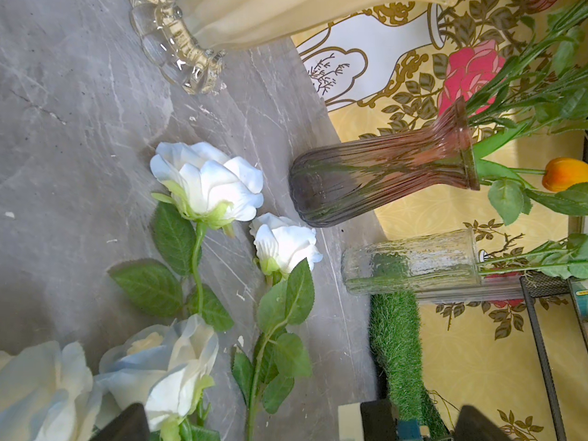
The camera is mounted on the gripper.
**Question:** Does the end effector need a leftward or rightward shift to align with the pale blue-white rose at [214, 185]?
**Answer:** left

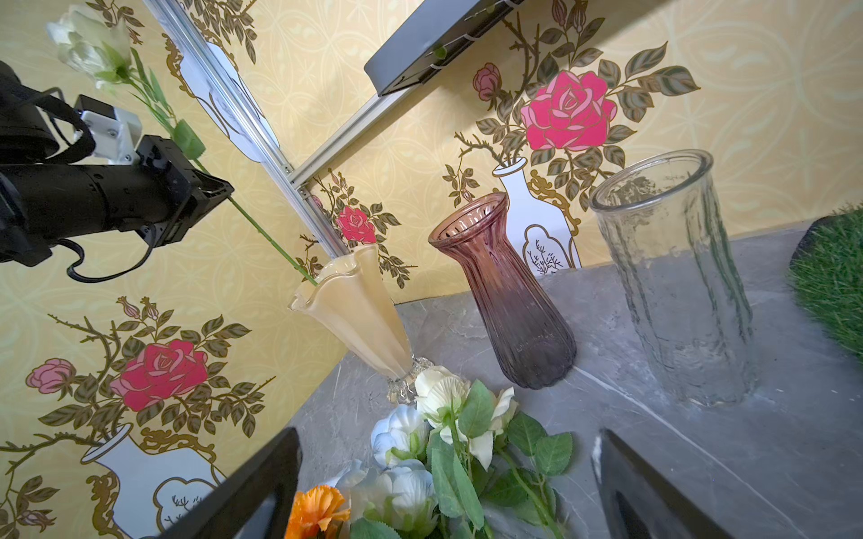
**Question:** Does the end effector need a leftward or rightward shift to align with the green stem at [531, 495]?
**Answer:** right

